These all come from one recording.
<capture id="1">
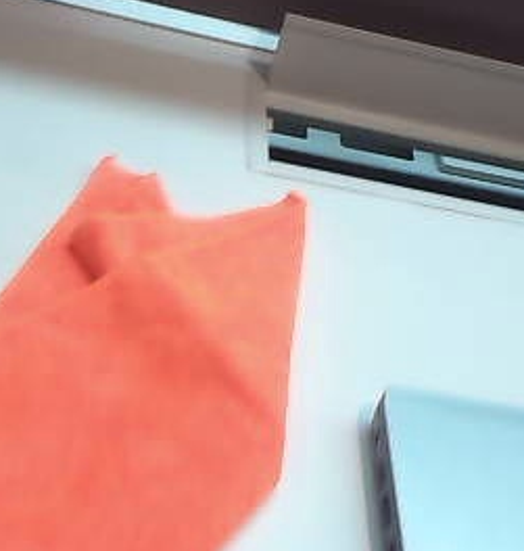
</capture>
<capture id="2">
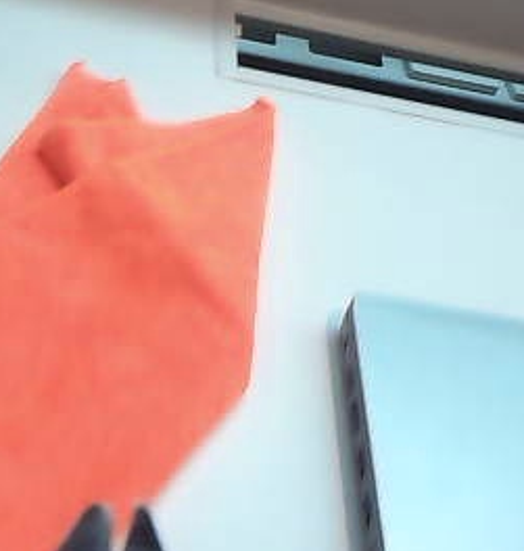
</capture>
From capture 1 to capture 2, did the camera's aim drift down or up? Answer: Down
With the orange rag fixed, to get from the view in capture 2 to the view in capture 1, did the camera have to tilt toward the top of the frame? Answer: Yes
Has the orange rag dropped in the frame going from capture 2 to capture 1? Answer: Yes
